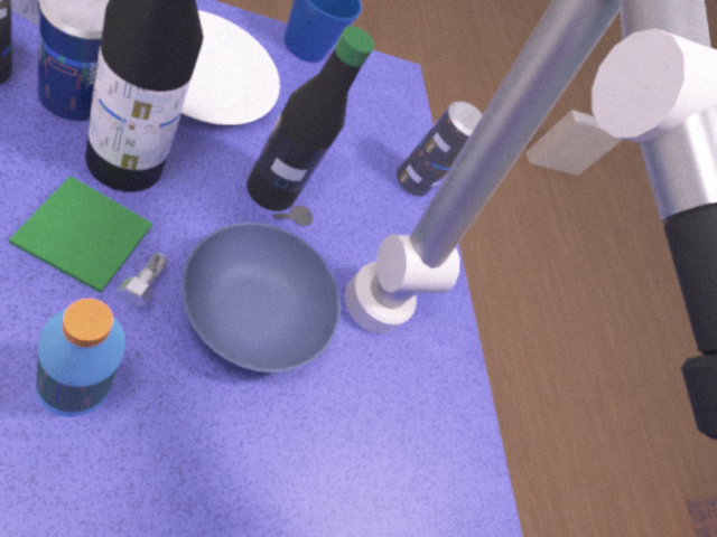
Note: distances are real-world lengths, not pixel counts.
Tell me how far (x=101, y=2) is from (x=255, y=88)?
0.223 m

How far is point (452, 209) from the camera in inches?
20.90

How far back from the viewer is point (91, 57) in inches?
21.52

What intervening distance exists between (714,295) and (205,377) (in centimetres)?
41.8

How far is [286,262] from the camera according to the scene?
0.631m

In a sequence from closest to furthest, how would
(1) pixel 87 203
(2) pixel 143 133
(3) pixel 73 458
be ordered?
(3) pixel 73 458, (2) pixel 143 133, (1) pixel 87 203

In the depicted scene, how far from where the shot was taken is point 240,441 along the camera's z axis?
54.0 centimetres

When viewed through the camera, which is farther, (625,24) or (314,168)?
(314,168)

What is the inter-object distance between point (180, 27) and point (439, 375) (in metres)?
0.439

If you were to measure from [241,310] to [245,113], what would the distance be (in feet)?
0.826

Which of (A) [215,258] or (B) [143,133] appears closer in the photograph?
(B) [143,133]

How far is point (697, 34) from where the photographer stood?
1.070 ft

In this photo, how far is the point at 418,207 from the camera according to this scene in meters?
0.786

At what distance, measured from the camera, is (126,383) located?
1.704ft

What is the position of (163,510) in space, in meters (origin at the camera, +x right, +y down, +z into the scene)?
(-0.160, 0.198, 0.486)

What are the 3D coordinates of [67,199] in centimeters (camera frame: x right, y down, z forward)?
(-27.7, -6.6, 56.6)

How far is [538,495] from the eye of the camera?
165.0cm
